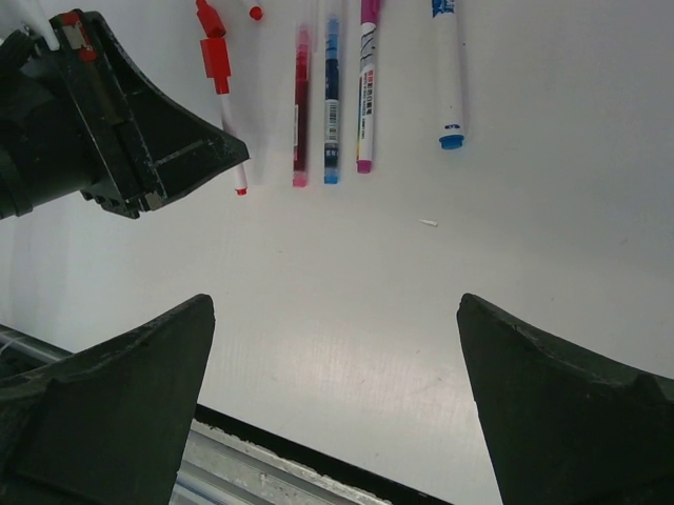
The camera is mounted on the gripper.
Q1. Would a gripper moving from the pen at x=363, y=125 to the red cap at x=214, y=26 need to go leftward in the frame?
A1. yes

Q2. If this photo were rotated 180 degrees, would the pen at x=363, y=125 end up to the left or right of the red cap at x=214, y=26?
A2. left

